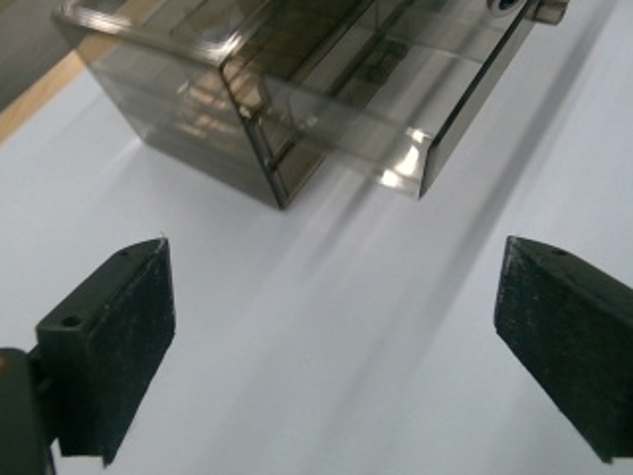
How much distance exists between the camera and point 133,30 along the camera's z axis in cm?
19.4

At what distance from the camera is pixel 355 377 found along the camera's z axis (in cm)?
20.2

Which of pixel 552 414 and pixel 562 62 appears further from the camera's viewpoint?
pixel 562 62

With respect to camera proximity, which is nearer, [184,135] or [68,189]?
[184,135]

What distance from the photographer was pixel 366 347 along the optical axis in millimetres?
208

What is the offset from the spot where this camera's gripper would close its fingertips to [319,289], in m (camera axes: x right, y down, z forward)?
(-0.001, 0.020, 0.113)

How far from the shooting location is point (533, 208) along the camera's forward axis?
23.0cm

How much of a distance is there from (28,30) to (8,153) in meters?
1.784

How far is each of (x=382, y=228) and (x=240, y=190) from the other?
9.2 cm

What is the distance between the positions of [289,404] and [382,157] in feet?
0.393

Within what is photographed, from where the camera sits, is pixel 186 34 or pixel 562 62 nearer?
pixel 186 34

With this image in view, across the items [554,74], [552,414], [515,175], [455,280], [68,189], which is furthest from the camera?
[68,189]

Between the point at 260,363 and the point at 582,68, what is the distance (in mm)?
260

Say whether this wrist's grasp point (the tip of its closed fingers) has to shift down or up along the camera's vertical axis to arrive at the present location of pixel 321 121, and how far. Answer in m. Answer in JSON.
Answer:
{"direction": "up", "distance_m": 0.054}

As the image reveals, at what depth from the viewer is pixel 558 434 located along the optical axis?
0.583 feet

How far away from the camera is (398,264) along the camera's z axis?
227 millimetres

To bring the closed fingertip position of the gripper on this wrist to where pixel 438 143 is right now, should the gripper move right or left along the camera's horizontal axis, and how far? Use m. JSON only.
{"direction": "right", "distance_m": 0.039}

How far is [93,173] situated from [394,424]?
0.848ft

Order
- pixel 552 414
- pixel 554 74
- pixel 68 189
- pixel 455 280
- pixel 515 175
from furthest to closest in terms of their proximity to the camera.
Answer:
pixel 68 189, pixel 554 74, pixel 515 175, pixel 455 280, pixel 552 414

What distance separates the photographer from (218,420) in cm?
20.1

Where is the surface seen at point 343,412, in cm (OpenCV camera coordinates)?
(1.2, 7.9, 19.5)

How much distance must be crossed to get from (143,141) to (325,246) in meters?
0.167

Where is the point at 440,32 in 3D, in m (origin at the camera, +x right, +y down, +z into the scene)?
(0.088, -0.146, 0.311)

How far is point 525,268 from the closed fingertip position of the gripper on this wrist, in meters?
0.047

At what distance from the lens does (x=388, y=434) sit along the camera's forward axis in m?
0.187

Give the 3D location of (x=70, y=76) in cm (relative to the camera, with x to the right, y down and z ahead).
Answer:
(-24.1, -15.8, 40.2)

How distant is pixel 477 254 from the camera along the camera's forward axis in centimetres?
22.2
